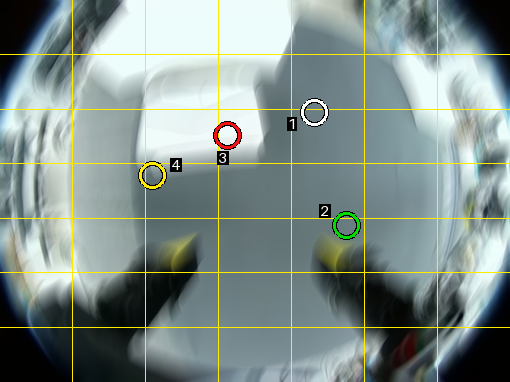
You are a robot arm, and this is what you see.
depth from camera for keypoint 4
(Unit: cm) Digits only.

28.1

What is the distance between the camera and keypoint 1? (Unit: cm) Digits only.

31.6

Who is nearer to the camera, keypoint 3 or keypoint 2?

keypoint 3

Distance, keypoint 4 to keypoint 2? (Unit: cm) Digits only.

41.9

